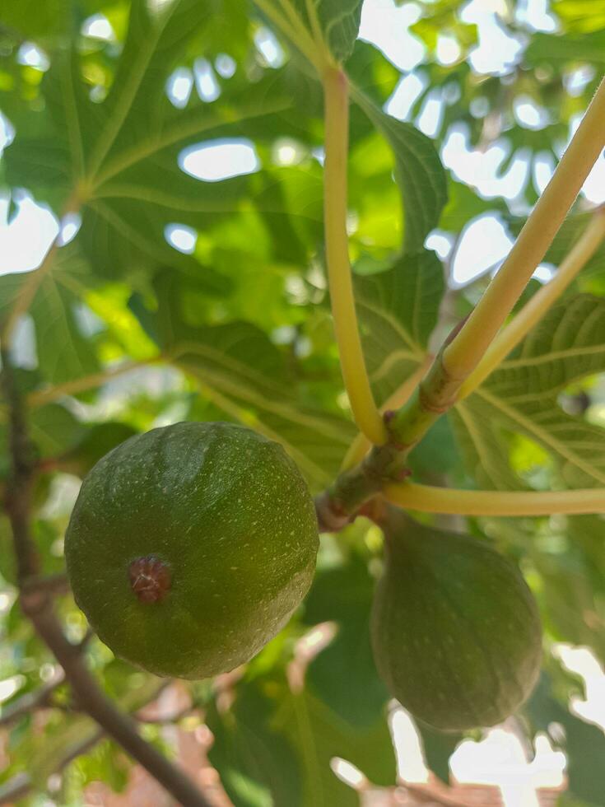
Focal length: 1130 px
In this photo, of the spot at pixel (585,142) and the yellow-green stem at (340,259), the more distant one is the yellow-green stem at (340,259).
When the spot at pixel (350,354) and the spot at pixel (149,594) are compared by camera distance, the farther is the spot at pixel (350,354).
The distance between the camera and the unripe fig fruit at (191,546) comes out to nineteen centimetres.
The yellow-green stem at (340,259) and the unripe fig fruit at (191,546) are six centimetres apart.
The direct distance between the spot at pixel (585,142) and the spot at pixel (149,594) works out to ten centimetres.
